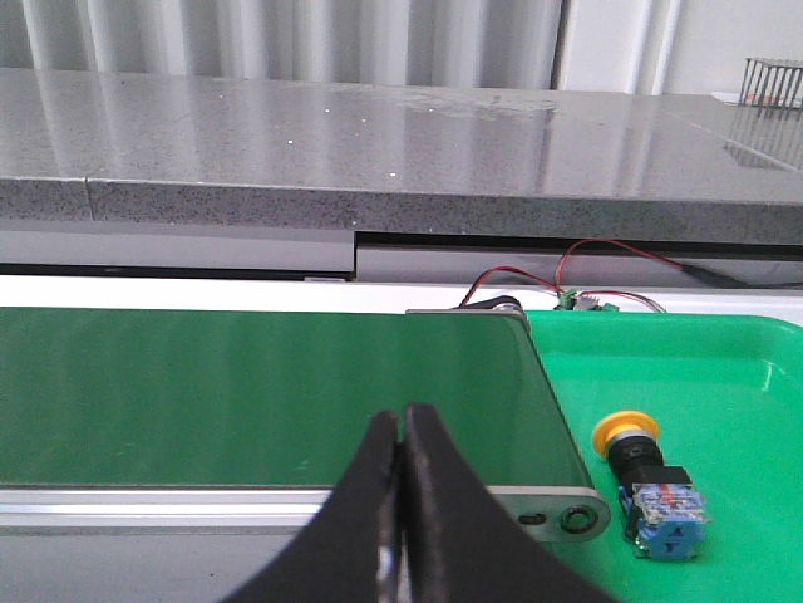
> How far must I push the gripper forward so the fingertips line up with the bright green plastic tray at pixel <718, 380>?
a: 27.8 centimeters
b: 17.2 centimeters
a
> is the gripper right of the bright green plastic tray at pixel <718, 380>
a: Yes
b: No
b
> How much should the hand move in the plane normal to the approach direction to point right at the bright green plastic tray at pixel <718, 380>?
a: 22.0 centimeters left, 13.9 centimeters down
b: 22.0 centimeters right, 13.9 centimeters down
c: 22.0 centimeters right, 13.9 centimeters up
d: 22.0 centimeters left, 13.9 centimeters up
b
